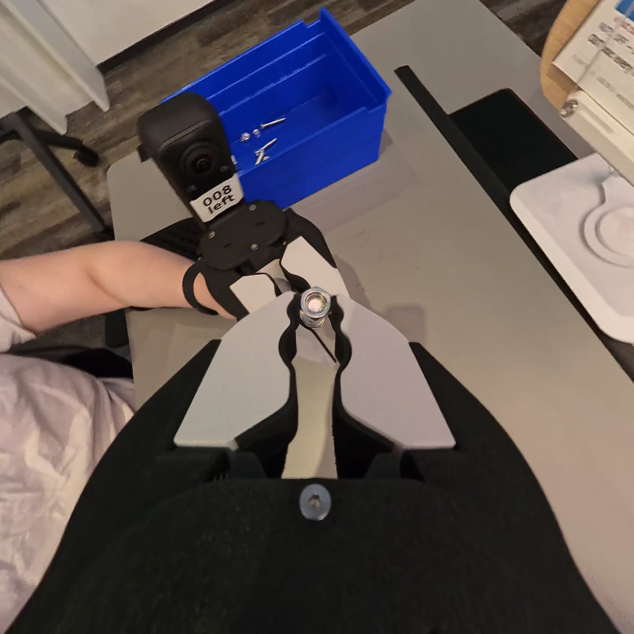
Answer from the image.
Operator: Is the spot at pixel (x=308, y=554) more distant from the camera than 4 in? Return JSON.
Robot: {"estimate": false}
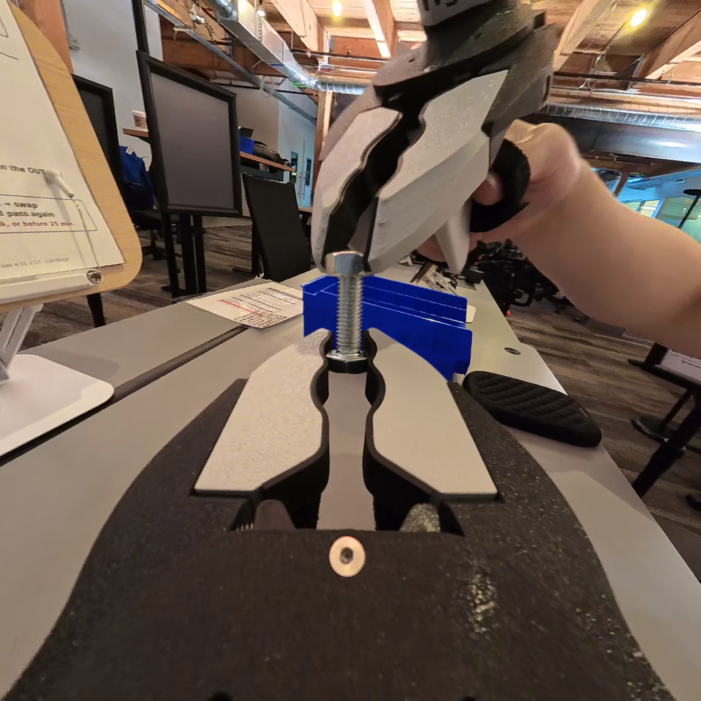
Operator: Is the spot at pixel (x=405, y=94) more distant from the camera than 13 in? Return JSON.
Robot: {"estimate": false}
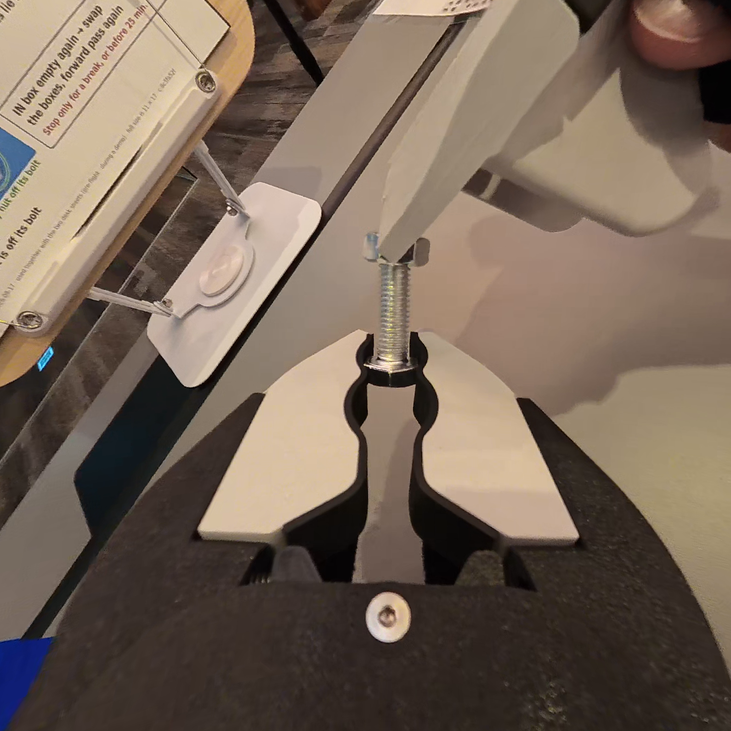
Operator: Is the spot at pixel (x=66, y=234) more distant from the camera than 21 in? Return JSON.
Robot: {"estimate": false}
